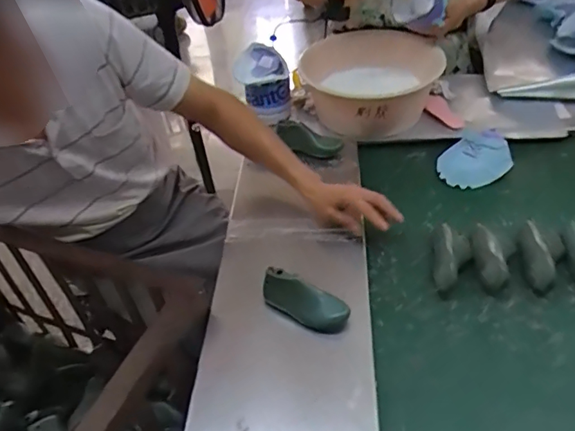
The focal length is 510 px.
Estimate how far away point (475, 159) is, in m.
0.966
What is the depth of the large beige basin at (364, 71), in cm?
109.4
